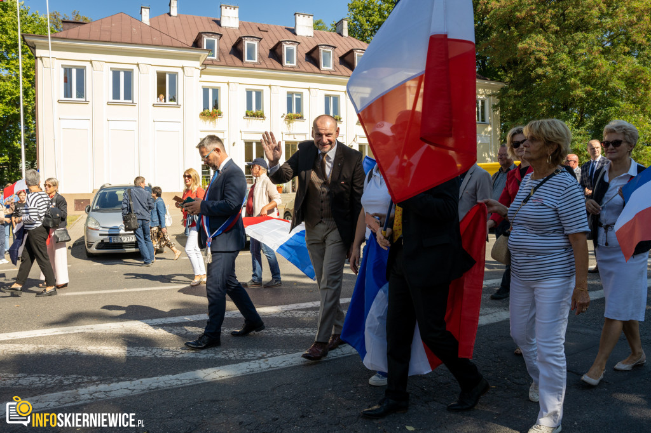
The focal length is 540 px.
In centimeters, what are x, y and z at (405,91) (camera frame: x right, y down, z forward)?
(49, -77, 331)

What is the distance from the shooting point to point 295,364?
4.66 meters

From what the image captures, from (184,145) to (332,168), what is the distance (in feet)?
88.4

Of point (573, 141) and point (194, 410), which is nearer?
point (194, 410)

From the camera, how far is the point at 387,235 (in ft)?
12.1

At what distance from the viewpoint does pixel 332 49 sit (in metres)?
37.3

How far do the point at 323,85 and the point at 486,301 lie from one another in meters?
31.4

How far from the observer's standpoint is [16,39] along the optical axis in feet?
120

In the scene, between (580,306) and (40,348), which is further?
(40,348)

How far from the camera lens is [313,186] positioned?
4.98 meters

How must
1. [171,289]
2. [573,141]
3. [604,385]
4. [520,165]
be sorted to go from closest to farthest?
[604,385] → [520,165] → [171,289] → [573,141]

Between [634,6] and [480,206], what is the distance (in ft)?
102

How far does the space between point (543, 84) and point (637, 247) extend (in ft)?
96.9

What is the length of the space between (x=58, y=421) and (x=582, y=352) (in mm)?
4292

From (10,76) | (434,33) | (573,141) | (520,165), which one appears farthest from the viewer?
(10,76)

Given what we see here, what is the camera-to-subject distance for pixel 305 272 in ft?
20.0

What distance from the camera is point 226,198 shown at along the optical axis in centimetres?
537

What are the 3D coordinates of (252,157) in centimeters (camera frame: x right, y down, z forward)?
(-475, -385, 3481)

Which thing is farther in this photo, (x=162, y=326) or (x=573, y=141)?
(x=573, y=141)

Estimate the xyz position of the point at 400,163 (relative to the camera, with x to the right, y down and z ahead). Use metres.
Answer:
(0.45, -0.32, 3.23)

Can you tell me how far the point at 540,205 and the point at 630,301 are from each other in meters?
1.45

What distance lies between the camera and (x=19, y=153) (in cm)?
4162

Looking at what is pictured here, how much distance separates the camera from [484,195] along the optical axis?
177 inches
